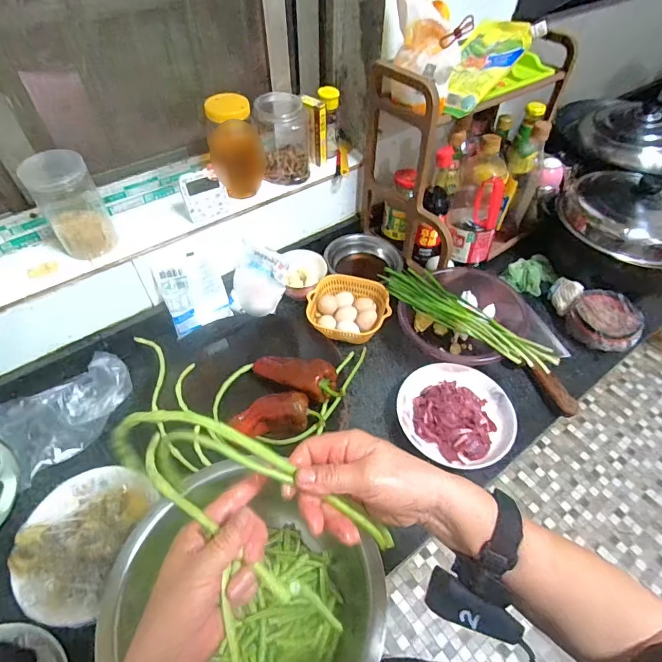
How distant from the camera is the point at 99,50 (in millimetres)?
697

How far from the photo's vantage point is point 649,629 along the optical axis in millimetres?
308

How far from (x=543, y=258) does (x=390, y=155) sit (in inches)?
15.78

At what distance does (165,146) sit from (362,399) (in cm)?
63.6

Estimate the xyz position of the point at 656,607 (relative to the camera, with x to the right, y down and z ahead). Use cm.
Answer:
(25.2, 21.4, 31.7)

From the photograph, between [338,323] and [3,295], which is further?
[338,323]

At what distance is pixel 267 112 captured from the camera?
776 mm

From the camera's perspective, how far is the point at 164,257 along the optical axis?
70.0 cm

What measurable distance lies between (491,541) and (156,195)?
741mm

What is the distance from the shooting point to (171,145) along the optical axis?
0.84m

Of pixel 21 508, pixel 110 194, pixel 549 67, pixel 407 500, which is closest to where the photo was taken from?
pixel 407 500

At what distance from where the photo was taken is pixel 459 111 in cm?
68.5

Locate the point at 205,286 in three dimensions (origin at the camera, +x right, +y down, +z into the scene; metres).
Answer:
(-0.231, -0.083, 0.759)

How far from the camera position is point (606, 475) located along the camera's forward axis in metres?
1.41

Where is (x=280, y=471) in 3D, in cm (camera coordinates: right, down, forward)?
(-4.1, 11.4, 33.3)

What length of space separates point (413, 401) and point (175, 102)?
72.7 cm

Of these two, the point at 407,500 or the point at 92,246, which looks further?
the point at 92,246

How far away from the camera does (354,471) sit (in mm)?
320

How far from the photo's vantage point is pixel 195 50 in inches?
30.41

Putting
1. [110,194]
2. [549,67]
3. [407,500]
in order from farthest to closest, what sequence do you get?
[549,67] > [110,194] > [407,500]

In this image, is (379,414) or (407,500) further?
(379,414)

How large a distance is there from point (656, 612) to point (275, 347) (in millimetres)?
678

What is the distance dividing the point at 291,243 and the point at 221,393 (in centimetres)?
35.3
